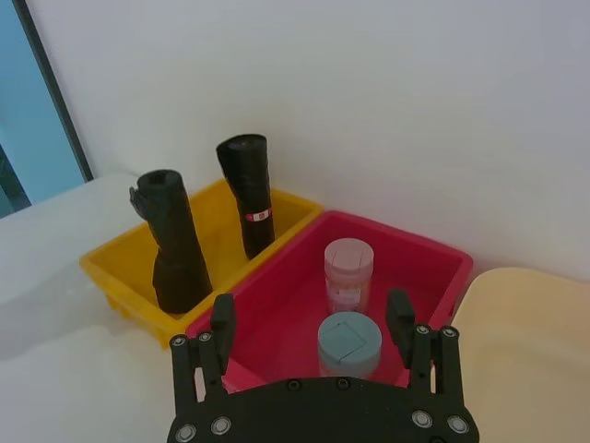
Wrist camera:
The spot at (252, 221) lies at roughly 43.9 cm from the camera.
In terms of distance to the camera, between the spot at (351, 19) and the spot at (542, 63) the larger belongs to the spot at (351, 19).
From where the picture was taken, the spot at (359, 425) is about 9.8 cm away.
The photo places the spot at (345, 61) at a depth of 36.2 cm.
